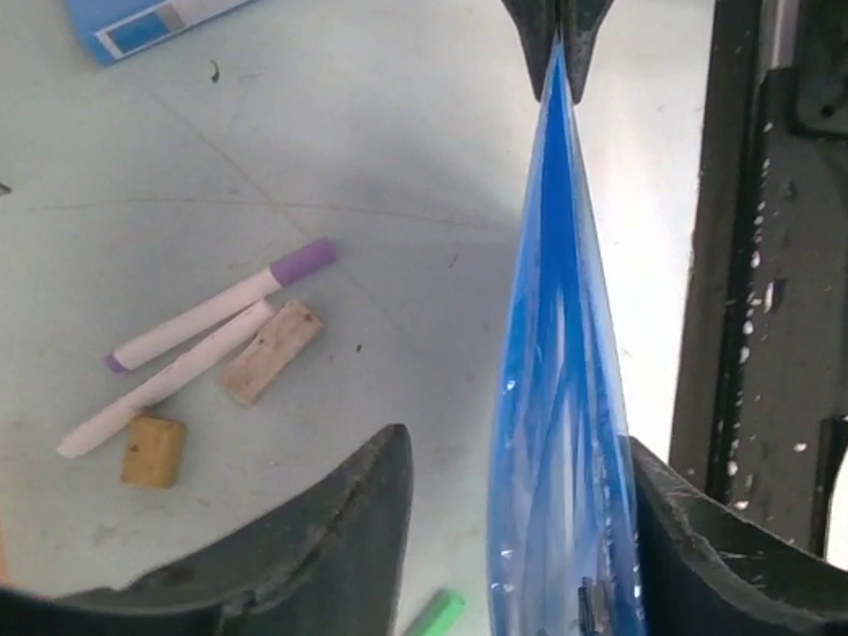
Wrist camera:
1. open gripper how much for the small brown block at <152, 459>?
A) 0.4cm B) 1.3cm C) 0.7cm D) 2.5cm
D
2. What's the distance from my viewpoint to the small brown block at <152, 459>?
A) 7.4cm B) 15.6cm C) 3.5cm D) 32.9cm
D
